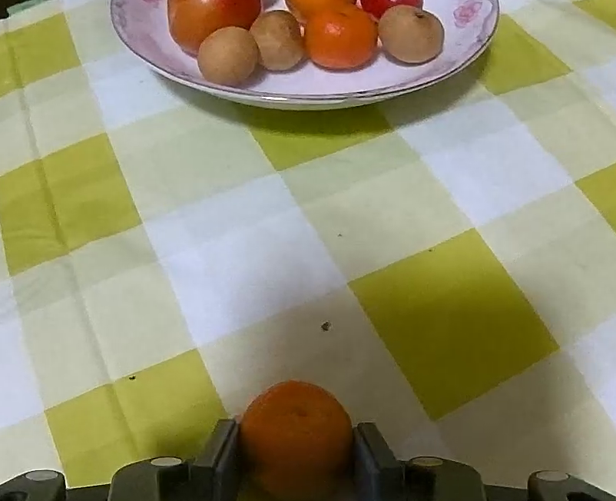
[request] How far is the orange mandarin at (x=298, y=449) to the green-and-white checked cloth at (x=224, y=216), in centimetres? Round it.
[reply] around 10 cm
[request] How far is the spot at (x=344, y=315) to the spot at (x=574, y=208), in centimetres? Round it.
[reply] around 11 cm
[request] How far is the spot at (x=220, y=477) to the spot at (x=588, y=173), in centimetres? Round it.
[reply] around 21 cm
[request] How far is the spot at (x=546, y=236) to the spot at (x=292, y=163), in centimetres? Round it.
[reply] around 11 cm
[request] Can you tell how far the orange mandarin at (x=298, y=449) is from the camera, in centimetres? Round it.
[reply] around 14 cm
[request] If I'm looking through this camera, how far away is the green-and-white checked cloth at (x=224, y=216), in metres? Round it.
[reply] around 0.22 m
